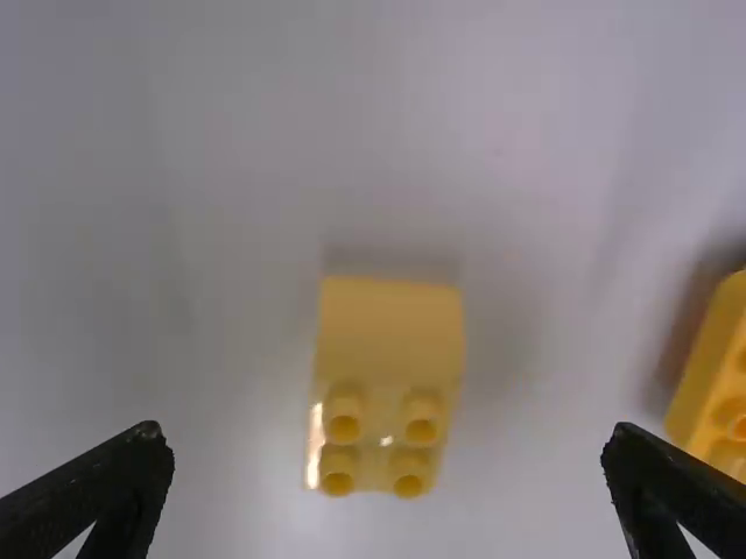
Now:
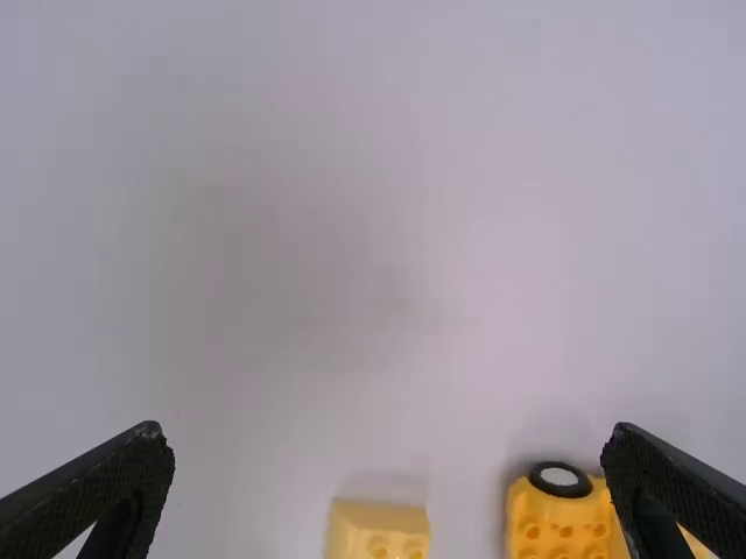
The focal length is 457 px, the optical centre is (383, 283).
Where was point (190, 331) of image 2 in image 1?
out of view
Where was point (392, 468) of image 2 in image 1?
[482, 217]
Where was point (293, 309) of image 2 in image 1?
out of view
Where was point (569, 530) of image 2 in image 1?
out of view
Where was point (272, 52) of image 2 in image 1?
out of view
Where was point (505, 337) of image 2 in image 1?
out of view
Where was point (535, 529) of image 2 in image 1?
out of view
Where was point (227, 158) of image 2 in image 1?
out of view
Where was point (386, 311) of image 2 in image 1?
out of view
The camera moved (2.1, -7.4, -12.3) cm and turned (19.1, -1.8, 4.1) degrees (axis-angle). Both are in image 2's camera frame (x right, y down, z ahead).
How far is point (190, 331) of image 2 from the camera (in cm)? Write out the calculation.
Match in image 1: out of view, so can't triangulate
Depth ≈ 21.1 cm
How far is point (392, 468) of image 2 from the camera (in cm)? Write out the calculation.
Match in image 1: (482, 217)
Lens distortion: small
With the camera's turn undone = (482, 217) rotated by (-19.1, 1.8, -4.1) degrees = (498, 363)
Disparity in x = 498 - 392 = 106 px
Pixels from centre = 498 - 383 = 115 px
Depth = (focal length * move right - pixels from centre * move ahead) / disparity = (457 * 2.1 - 115 * (-12.3)) / 106 = (959.7 - (-1414.5)) / 106 = 2374.2 / 106 = 22.4 cm
